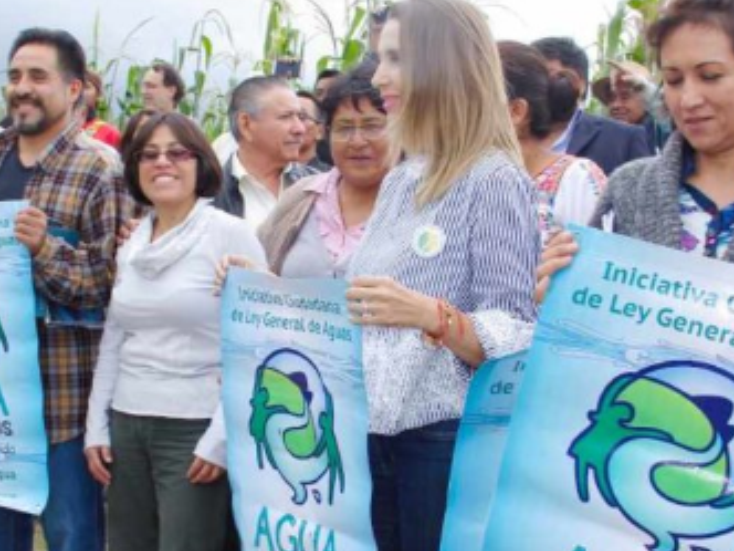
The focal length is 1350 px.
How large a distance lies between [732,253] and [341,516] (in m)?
1.15

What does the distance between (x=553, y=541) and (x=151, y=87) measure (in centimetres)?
612

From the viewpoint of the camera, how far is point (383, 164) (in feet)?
12.9

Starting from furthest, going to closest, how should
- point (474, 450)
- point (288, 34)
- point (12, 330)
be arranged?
1. point (288, 34)
2. point (12, 330)
3. point (474, 450)

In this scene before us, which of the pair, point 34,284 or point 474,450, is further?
point 34,284

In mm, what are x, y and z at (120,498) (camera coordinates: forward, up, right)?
(4018, -674, -744)

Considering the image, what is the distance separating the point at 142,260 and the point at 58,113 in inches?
31.9

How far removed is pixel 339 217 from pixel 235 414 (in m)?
0.76

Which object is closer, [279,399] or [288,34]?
[279,399]

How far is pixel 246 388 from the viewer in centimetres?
351

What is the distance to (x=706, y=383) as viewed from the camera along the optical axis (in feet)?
8.07

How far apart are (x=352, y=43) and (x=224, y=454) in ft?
17.8

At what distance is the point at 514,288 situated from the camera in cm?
315

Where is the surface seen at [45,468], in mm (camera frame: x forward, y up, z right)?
(4213, -610, -1021)

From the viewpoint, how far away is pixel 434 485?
3.22 m

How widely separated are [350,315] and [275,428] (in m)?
0.52

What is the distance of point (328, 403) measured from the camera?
328 cm

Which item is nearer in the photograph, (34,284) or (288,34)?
(34,284)

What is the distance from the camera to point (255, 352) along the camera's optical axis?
3.48 meters

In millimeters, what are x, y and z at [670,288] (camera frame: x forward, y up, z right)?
(2515, -25, 554)

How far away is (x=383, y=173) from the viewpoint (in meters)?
3.94

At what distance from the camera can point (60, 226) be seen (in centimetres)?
434

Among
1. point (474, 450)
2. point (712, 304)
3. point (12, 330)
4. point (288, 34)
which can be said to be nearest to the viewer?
point (712, 304)
